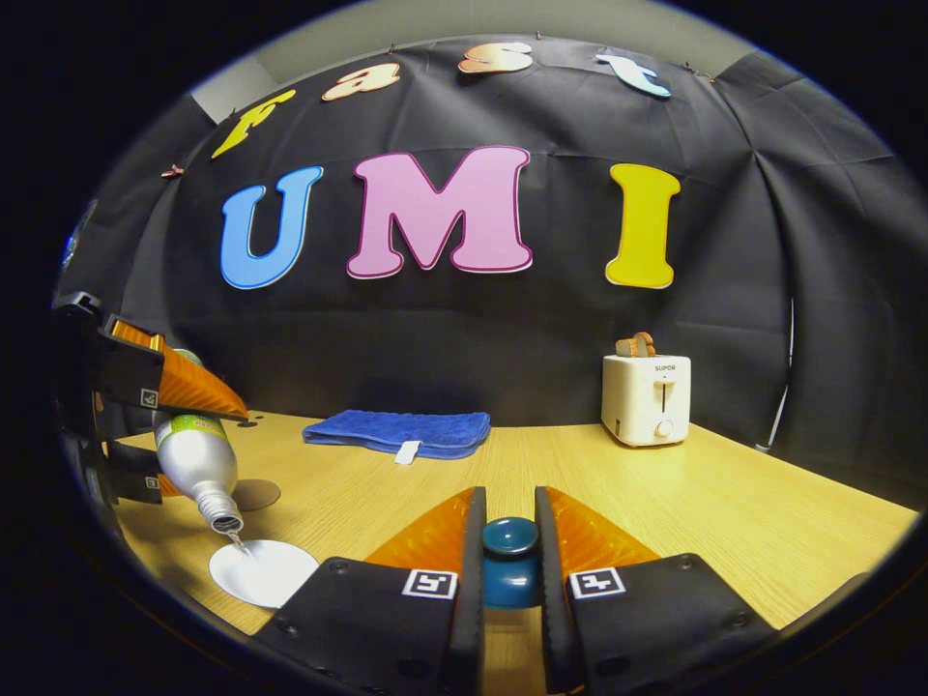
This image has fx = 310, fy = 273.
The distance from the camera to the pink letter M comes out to 0.527m.
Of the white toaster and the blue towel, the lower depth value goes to the white toaster.
